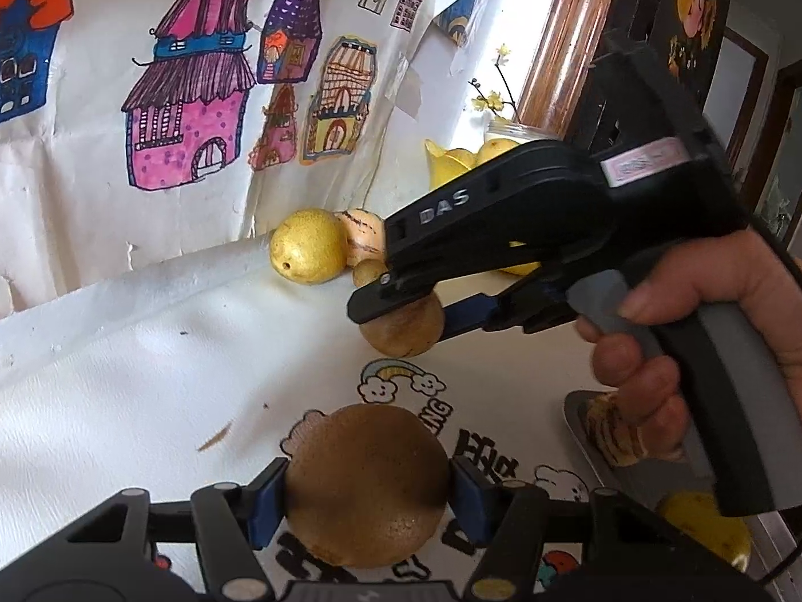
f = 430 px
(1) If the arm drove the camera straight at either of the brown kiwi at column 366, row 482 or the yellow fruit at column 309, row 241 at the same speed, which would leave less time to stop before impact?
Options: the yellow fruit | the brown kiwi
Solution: the brown kiwi
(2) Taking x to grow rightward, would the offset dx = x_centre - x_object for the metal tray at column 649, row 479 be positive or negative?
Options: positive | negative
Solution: negative
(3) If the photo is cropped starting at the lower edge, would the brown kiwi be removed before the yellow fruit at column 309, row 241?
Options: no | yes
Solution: yes
